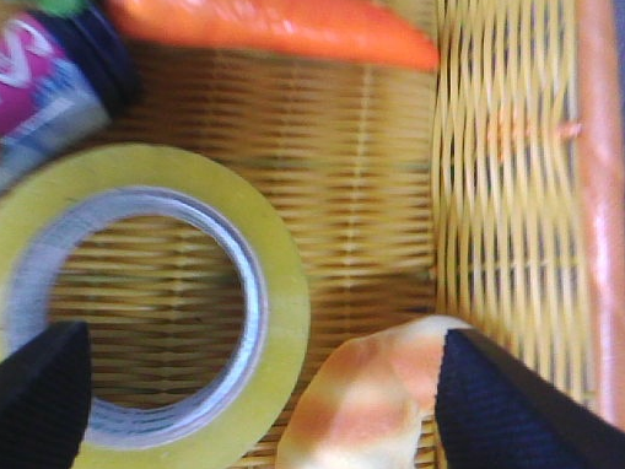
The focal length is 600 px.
Which gripper-frame move puts the fingers right at the tape?
[A] 4.3 cm right, 6.2 cm up, 5.3 cm forward
[B] 4.3 cm left, 6.2 cm down, 5.3 cm forward
[C] 4.3 cm left, 6.2 cm up, 5.3 cm forward
[D] 4.3 cm right, 6.2 cm down, 5.3 cm forward
-> [B] 4.3 cm left, 6.2 cm down, 5.3 cm forward
Robot, how far are your fingertips from the yellow basket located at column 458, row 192?
[A] 16.6 cm
[B] 8.6 cm
-> [A] 16.6 cm
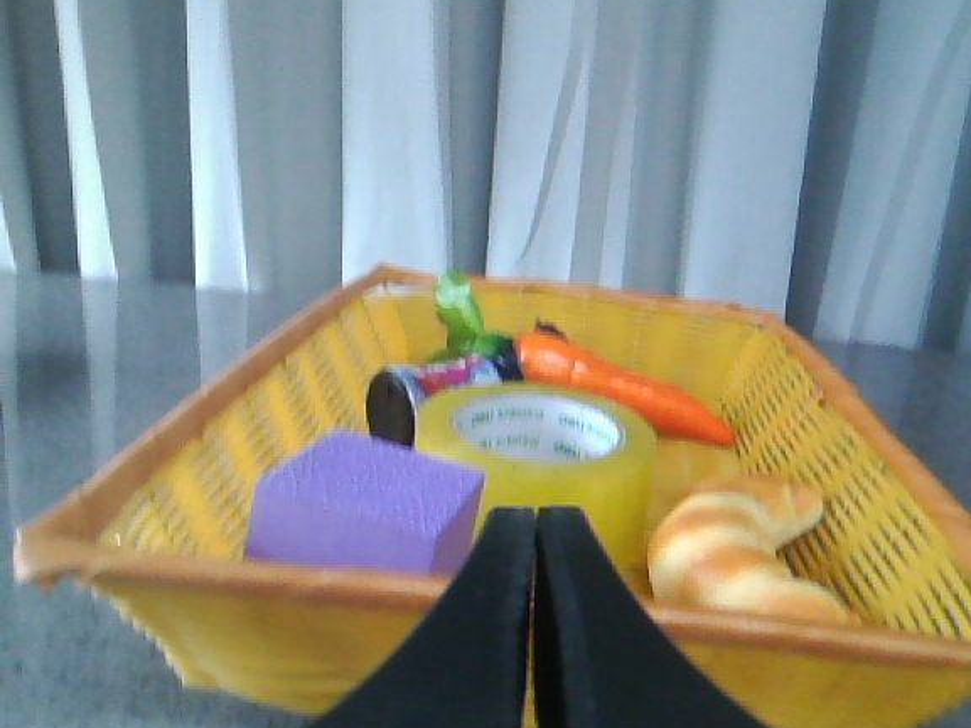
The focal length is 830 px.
Which gripper-frame move puts the fingers right at the yellow basket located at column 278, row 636?
[A] 7.9 cm right, 9.2 cm down, 10.6 cm forward
[B] 7.9 cm left, 9.2 cm down, 10.6 cm forward
[C] 7.9 cm left, 9.2 cm up, 10.6 cm forward
[D] 7.9 cm right, 9.2 cm up, 10.6 cm forward
-> [B] 7.9 cm left, 9.2 cm down, 10.6 cm forward
Robot, how far are your fingertips from the tape?
[A] 69.3 cm
[B] 45.3 cm
[C] 29.7 cm
-> [C] 29.7 cm
